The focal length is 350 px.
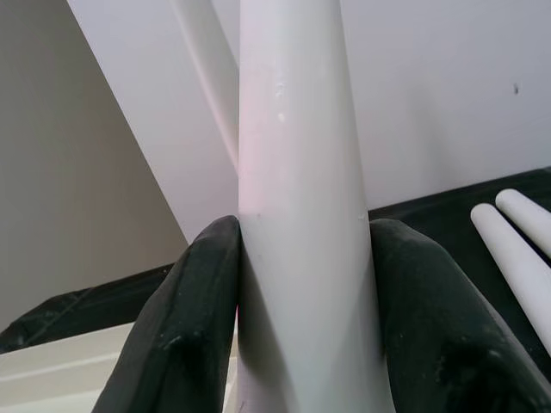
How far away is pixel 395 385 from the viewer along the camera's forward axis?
6.9cm

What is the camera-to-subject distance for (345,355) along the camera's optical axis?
0.235ft

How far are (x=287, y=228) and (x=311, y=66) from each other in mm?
43

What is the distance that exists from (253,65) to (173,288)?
0.199ft

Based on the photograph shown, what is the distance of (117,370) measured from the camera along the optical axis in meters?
0.060

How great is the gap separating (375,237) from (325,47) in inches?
2.01

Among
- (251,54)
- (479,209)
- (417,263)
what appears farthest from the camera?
(479,209)

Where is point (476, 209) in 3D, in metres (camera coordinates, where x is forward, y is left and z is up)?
(0.367, -0.213, -0.007)

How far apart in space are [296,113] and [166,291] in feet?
0.167

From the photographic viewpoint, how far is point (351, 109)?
93 mm

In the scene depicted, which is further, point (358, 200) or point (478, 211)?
point (478, 211)

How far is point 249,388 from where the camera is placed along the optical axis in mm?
75

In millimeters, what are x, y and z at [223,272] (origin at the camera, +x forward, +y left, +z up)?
(70, 11, -14)

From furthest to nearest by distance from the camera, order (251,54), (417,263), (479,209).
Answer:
(479,209) → (251,54) → (417,263)

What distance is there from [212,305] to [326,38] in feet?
0.241

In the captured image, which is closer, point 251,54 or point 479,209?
point 251,54

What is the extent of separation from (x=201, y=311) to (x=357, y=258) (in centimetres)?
3.8

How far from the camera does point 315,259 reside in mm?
77

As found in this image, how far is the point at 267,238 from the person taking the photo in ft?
0.261

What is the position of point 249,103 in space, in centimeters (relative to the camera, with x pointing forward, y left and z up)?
(9.0, 0.7, 2.6)

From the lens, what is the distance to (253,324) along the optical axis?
0.076m

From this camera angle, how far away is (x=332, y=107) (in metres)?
0.088

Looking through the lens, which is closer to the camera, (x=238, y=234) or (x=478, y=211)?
(x=238, y=234)
